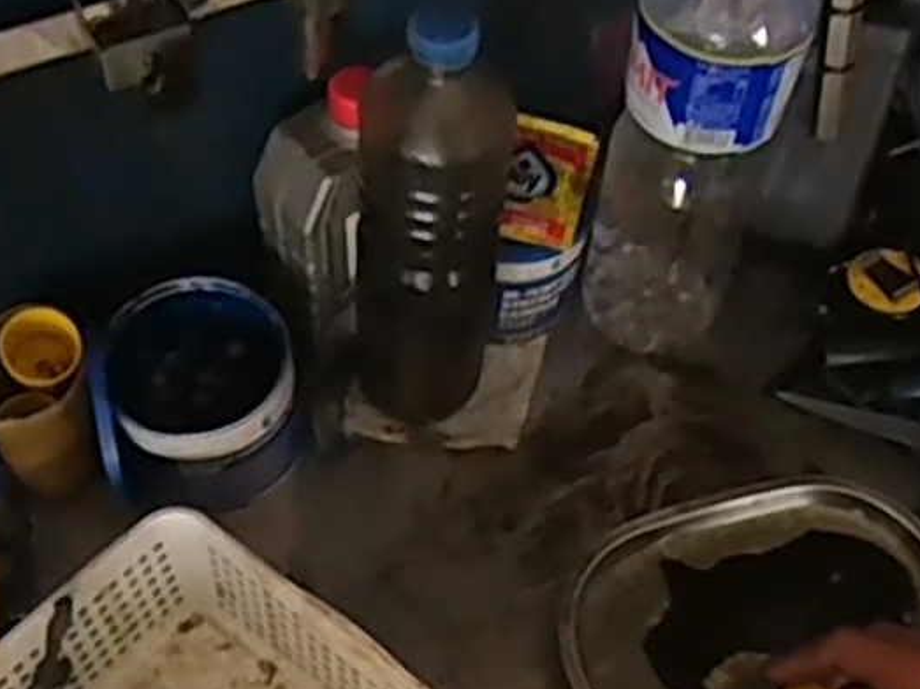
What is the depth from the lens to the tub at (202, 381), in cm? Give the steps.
Opposite edges: (205, 276), (207, 512)
Actual size across the view ~ 13.2 cm
Size in pixels = sqrt((207 - 205)**2 + (512 - 276)**2) = 236 px
Focal length ~ 1200 px
Depth = focal length * actual size / size in pixels = 1200 * 13.2 / 236 = 67.1 cm
